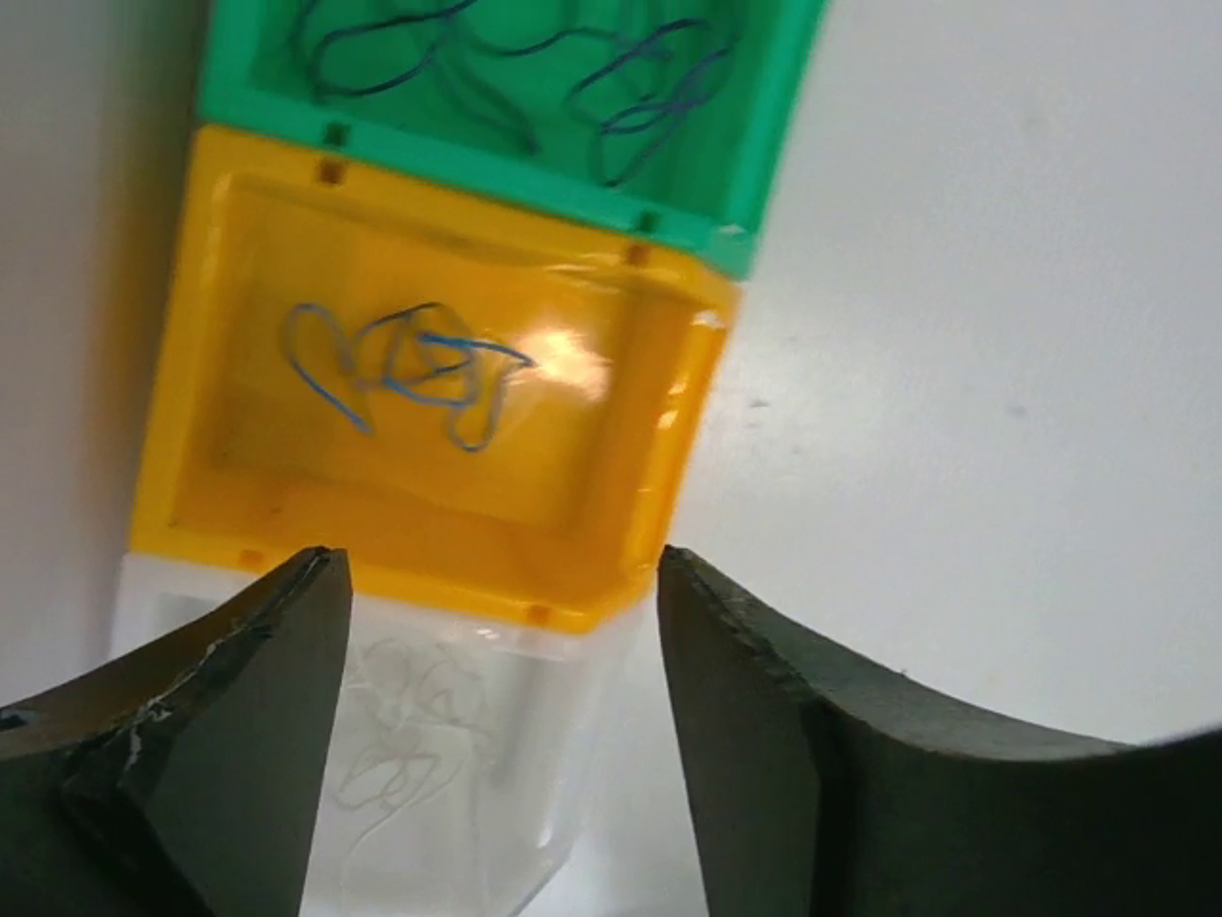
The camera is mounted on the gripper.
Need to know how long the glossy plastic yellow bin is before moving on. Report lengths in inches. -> 6.9
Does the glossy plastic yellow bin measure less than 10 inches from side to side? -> yes
